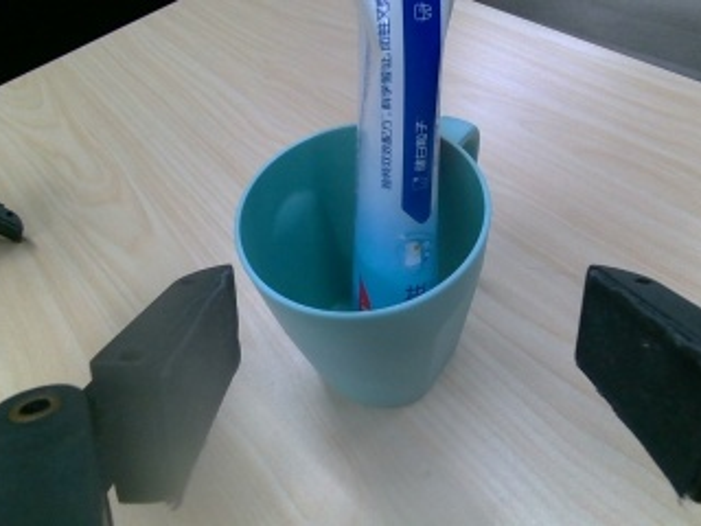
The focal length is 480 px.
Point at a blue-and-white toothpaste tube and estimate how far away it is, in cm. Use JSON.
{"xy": [404, 25], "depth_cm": 12.8}
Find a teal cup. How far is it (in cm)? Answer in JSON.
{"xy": [380, 351], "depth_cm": 15.6}
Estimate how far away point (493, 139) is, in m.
0.318
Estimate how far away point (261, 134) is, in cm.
35.1
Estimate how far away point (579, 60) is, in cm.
35.6
